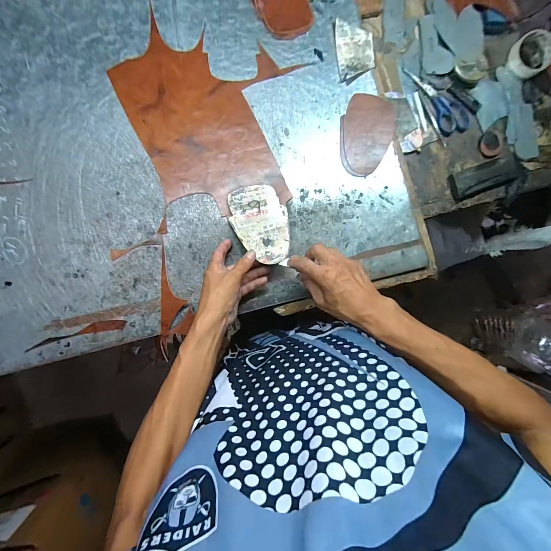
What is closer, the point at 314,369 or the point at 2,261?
the point at 314,369

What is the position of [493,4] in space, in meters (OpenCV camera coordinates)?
(0.457, -0.569, 0.594)

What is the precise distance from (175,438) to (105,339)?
217 mm

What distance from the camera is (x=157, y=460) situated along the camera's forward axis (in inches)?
12.52

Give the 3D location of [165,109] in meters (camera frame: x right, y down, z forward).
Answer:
(-0.190, -0.287, 0.488)

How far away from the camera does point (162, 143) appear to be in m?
0.487

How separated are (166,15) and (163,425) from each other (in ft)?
2.191

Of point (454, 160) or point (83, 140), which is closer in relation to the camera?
point (83, 140)

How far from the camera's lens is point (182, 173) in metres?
0.492

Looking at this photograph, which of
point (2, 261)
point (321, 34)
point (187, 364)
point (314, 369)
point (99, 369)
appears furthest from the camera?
point (99, 369)

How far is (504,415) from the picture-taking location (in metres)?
0.313

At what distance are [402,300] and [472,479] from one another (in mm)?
1562

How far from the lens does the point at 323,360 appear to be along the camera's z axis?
0.338 meters

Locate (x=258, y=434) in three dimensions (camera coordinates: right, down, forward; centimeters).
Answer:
(-1.7, 15.2, 27.0)

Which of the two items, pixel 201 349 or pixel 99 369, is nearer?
pixel 201 349

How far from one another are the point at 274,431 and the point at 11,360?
0.448 m

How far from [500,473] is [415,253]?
1.330 ft

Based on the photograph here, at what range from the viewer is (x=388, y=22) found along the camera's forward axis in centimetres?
58.6

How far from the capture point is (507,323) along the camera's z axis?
54.20 inches

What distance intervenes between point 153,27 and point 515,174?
2.521ft

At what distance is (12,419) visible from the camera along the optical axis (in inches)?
43.60

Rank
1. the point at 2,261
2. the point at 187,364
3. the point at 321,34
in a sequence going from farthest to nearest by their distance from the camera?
the point at 321,34
the point at 2,261
the point at 187,364

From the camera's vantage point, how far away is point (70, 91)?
476 millimetres
